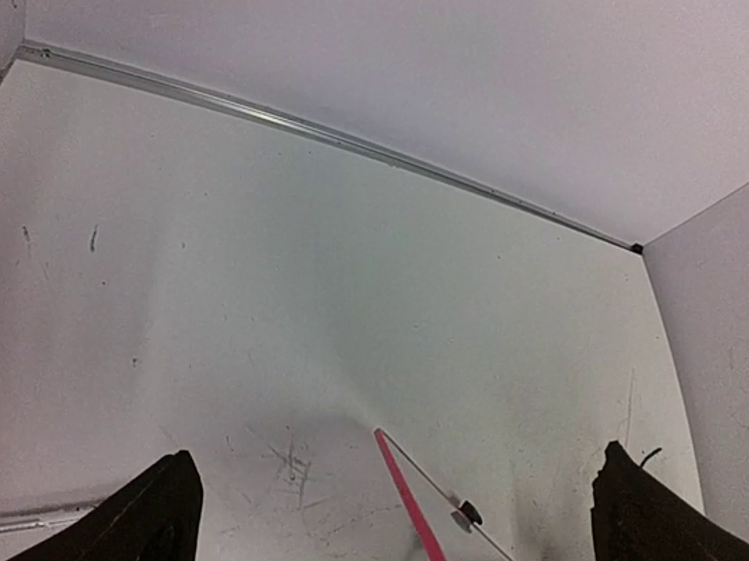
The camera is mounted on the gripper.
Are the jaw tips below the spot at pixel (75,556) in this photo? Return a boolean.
false
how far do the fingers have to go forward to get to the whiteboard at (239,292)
28.4cm
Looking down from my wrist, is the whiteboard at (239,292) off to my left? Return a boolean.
true
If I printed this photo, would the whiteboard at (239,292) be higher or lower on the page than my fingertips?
higher
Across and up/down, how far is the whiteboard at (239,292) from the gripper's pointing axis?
14.4cm left and 12.4cm down
